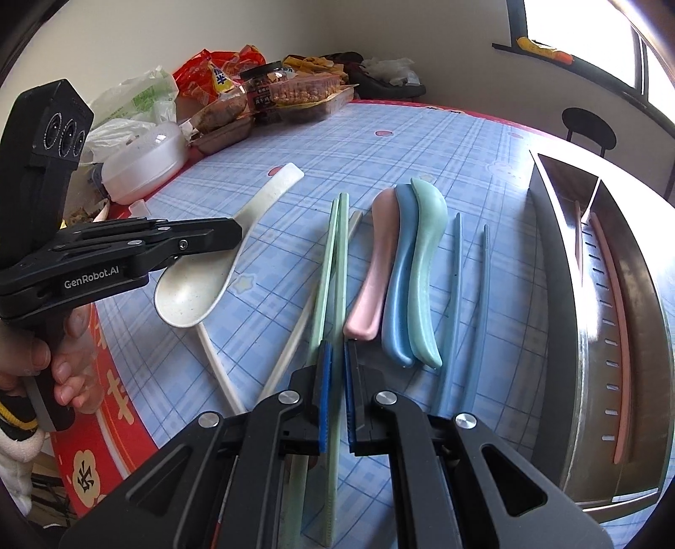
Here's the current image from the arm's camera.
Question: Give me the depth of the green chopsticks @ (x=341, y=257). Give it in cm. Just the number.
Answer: 16.3

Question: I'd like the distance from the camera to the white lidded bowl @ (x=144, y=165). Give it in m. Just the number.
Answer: 0.327

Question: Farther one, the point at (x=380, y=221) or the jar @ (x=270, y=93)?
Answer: jar @ (x=270, y=93)

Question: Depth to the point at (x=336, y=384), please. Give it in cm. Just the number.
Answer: 11.3

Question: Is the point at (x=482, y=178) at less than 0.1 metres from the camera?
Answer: no

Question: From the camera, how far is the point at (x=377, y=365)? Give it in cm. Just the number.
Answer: 12.5

